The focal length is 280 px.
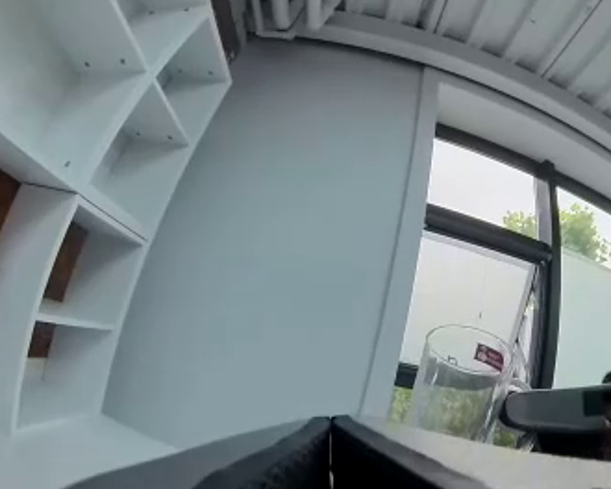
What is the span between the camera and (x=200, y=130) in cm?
89.9

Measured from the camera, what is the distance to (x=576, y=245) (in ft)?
4.746

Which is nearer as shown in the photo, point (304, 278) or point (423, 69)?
point (304, 278)

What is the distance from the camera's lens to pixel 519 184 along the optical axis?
1.624 metres

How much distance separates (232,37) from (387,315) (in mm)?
1697

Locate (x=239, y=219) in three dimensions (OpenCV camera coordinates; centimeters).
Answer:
(-27.0, -10.5, 114.4)

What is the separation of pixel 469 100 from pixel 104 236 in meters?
1.936

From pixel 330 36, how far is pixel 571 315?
7.380 feet

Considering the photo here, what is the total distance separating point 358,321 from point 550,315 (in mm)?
1210

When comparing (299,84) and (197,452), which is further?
(299,84)

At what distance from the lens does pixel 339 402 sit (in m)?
0.886

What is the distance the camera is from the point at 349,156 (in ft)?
4.096

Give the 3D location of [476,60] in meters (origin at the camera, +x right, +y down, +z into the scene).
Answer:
(0.978, -1.123, 1.355)

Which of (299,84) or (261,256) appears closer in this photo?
(261,256)

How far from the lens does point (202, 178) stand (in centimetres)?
122.5

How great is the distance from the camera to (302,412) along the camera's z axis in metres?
0.876

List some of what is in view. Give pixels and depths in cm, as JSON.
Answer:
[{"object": "cup", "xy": [456, 384], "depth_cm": 16.5}]

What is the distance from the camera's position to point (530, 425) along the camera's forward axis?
14.3 centimetres
